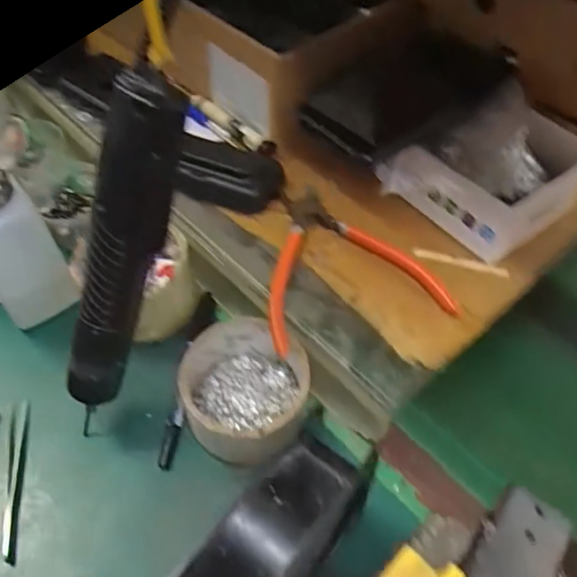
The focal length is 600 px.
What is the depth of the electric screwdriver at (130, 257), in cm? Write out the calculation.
Edge pixels: (144, 61), (90, 411)
Real size across the view ~ 19.1 cm
Size in the image = sqrt((144 - 90)**2 + (411 - 61)**2) = 354 px
Depth = focal length * real size / size in the image = 600 * 19.1 / 354 = 32.4 cm
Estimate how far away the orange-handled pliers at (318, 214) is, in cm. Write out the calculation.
Edge pixels: (268, 308), (457, 308)
Real size across the view ~ 13.4 cm
Size in the image = 457 - 268 = 189 px
Depth = focal length * real size / size in the image = 600 * 13.4 / 189 = 42.5 cm
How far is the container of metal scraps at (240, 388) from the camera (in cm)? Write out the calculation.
Edge pixels: (243, 316), (243, 465)
Real size across the view ~ 9.8 cm
Size in the image = 465 - 316 = 149 px
Depth = focal length * real size / size in the image = 600 * 9.8 / 149 = 39.5 cm
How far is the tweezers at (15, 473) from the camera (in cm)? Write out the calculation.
Edge pixels: (20, 402), (6, 564)
Real size across the view ~ 10.6 cm
Size in the image = sqrt((20 - 6)**2 + (564 - 402)**2) = 163 px
Depth = focal length * real size / size in the image = 600 * 10.6 / 163 = 39.0 cm
